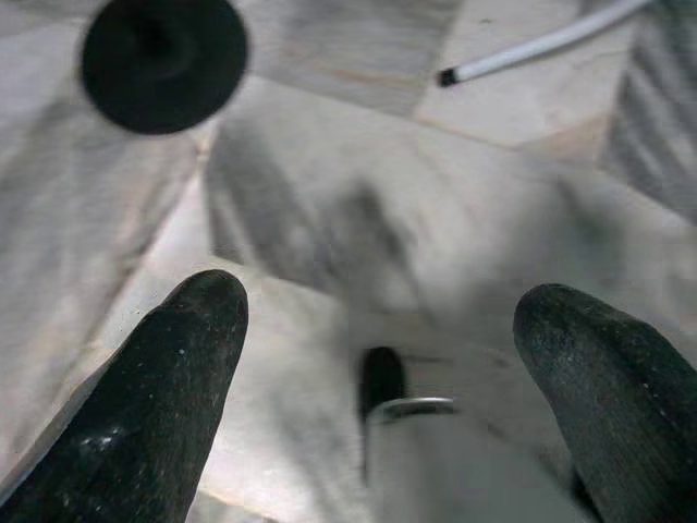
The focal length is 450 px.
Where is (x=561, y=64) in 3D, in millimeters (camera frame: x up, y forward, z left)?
(306, 707, -336)

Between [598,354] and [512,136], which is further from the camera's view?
[512,136]

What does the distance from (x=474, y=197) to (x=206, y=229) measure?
411mm

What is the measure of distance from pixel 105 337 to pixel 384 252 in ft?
1.429

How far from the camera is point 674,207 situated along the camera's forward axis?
26.58 inches

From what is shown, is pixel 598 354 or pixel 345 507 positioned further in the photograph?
pixel 345 507

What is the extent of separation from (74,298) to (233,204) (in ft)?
0.916

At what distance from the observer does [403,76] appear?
0.715m

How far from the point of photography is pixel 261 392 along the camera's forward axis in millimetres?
632

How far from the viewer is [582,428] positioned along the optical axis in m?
0.078

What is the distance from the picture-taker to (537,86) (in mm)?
702

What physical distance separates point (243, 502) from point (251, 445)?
7.8 cm

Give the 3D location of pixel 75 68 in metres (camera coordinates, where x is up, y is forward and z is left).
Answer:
(0.324, 0.765, 0.474)

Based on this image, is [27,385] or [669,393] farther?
[27,385]

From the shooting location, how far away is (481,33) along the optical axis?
0.721 m

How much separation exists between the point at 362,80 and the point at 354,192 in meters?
0.190

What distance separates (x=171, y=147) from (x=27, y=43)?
1.221 ft

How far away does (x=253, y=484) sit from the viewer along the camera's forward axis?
0.613m

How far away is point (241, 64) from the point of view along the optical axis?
0.721m

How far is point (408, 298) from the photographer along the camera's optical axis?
656 millimetres

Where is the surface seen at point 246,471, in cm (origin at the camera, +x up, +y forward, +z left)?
(-30.0, 61.6, 14.5)
